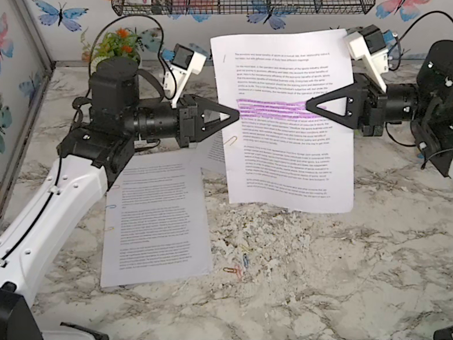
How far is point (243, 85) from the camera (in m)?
0.675
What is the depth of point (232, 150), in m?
0.721
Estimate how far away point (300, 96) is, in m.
0.646
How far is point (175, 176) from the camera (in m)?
1.003
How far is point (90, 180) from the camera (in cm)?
53.4
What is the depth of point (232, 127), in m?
0.698
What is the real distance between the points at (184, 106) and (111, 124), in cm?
10.5
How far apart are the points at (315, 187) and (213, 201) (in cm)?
32.6
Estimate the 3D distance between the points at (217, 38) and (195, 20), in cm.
54.2
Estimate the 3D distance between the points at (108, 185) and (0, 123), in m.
0.630
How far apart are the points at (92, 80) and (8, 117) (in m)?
0.645
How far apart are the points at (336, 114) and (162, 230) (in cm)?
47.6
